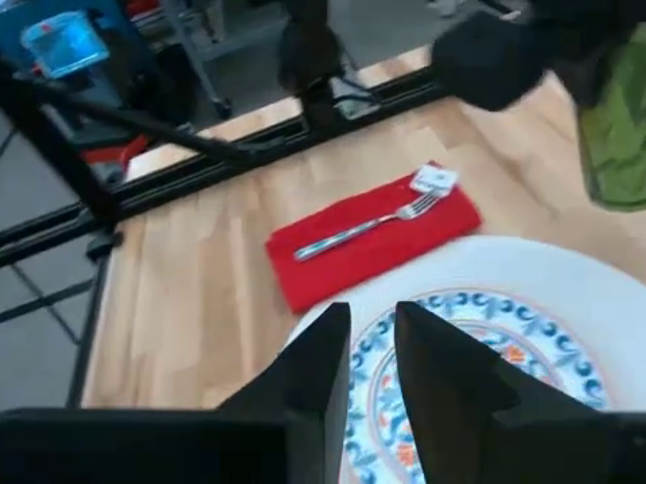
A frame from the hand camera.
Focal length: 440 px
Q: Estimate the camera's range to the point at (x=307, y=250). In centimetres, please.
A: It's 50.0 centimetres away.
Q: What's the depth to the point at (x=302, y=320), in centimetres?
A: The point at (x=302, y=320) sits about 44.9 centimetres away.
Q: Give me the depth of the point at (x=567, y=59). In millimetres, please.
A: Its depth is about 242 millimetres.
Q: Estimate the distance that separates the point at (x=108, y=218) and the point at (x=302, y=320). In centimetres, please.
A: Just about 39.6 centimetres.
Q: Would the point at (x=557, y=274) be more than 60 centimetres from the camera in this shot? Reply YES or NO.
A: NO
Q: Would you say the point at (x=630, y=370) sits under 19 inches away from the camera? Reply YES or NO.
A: YES
